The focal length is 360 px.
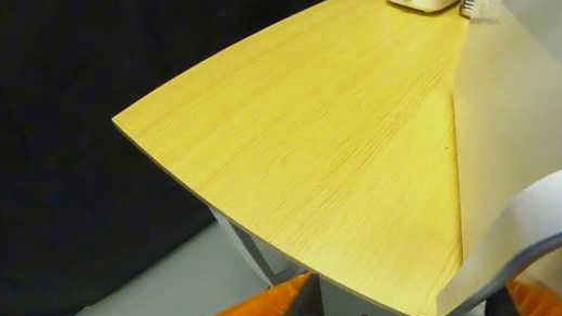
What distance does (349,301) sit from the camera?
0.871m

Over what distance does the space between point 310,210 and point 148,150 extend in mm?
202

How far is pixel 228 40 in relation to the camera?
0.735m

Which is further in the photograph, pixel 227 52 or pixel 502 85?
pixel 227 52

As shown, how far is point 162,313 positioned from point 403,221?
93.6cm

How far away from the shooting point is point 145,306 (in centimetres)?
94.0

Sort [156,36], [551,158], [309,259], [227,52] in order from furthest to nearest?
1. [156,36]
2. [227,52]
3. [309,259]
4. [551,158]

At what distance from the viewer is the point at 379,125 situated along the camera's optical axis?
367mm

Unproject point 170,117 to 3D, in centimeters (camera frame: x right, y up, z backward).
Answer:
(-14.0, 5.2, -41.4)

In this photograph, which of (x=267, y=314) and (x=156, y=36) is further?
(x=156, y=36)

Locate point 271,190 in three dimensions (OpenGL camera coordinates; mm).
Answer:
(-9, -33, -322)

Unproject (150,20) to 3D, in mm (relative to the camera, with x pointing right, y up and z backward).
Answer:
(-267, 273, -578)

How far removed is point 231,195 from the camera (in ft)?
1.059

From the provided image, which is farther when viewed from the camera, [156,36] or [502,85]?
[156,36]

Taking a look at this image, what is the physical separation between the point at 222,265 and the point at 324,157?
793 mm

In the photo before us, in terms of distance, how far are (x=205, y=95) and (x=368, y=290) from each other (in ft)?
1.059

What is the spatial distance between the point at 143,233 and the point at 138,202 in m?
0.140

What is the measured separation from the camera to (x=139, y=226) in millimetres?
860

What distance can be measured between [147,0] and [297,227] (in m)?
0.535

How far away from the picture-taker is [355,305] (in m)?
0.860

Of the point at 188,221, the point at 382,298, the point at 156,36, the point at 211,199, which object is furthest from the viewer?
the point at 188,221

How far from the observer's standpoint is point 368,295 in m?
0.237

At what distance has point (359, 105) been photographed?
1.299ft
